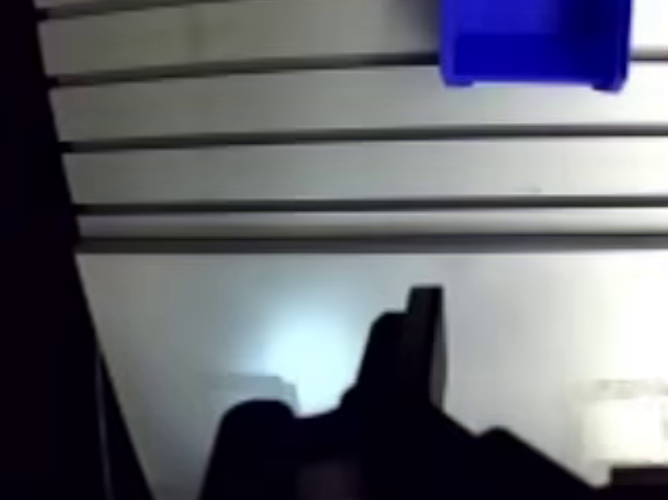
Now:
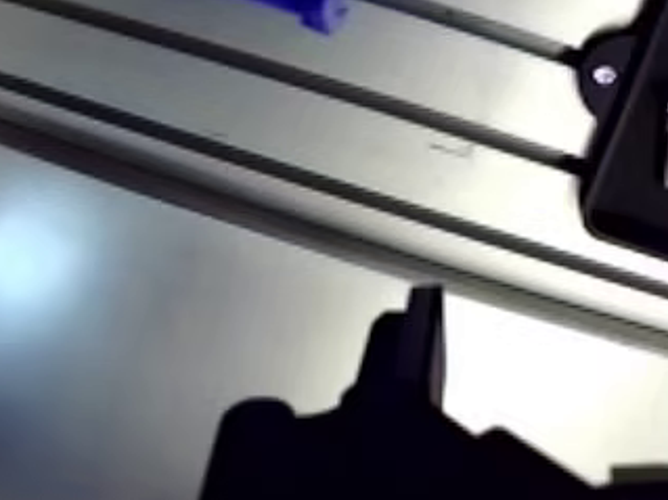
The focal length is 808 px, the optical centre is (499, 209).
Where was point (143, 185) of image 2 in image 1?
[483, 246]
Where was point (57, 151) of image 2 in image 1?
[401, 244]
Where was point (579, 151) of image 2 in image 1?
out of view
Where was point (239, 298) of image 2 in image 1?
[578, 306]
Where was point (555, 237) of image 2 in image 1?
out of view
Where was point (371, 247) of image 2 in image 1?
[666, 236]
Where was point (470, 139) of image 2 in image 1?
out of view
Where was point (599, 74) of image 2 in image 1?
out of view
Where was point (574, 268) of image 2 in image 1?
out of view
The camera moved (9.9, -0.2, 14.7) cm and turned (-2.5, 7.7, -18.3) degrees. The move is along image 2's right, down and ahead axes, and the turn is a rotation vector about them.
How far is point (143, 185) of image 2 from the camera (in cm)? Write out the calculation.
Same point in image 1: (483, 246)
Lens distortion: too large to triangulate
Depth ≈ 38.8 cm
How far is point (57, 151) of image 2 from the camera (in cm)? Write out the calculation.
Same point in image 1: (401, 244)
Lens distortion: too large to triangulate
Depth ≈ 38.4 cm
